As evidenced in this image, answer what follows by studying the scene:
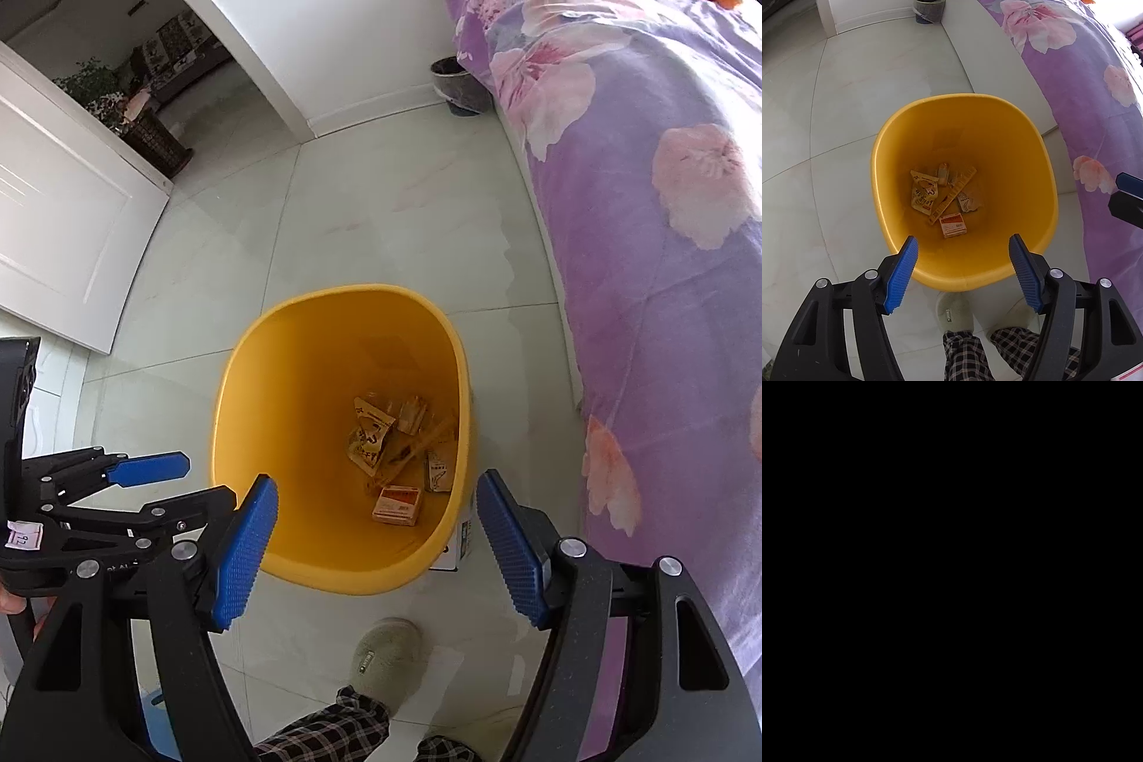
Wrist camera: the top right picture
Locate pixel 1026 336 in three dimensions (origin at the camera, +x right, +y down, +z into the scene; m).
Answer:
(0.225, 0.465, 0.395)

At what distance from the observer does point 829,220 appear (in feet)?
1.586

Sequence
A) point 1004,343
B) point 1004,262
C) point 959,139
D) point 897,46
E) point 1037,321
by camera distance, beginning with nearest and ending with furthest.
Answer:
point 1004,262
point 959,139
point 1004,343
point 1037,321
point 897,46

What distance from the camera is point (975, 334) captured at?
516 millimetres

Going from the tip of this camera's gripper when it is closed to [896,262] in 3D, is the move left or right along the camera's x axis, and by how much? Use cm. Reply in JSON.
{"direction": "left", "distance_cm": 3.9}

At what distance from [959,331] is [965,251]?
1.201ft

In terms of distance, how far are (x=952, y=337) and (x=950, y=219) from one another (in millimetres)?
384

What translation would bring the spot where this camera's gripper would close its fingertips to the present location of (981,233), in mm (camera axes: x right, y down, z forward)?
(49, 49, 220)

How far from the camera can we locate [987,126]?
0.862 feet

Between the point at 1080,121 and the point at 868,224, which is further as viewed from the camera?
the point at 868,224

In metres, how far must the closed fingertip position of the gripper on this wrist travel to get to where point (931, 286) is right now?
0.078

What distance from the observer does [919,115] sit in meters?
0.209

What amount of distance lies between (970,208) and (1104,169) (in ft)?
0.942

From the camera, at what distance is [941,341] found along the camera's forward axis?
488 millimetres

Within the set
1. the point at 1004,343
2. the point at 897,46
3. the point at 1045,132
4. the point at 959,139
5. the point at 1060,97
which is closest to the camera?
the point at 1060,97

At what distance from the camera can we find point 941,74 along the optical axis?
0.626 meters

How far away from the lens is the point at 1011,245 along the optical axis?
10.9cm

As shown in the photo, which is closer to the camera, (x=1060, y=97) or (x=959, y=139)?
(x=1060, y=97)

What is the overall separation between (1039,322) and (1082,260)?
0.427m

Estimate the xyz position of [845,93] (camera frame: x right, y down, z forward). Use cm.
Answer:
(-42.8, -37.9, 54.2)

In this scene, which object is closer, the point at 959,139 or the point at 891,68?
the point at 959,139

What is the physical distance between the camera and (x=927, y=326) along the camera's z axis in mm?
491

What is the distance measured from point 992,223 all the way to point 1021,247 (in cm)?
25.6

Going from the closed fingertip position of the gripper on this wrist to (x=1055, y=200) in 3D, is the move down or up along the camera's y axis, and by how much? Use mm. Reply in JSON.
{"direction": "up", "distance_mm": 24}

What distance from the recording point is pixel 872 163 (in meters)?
0.170

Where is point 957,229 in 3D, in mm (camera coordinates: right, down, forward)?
(9, 81, 373)

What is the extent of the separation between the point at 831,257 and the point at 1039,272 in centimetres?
62.3
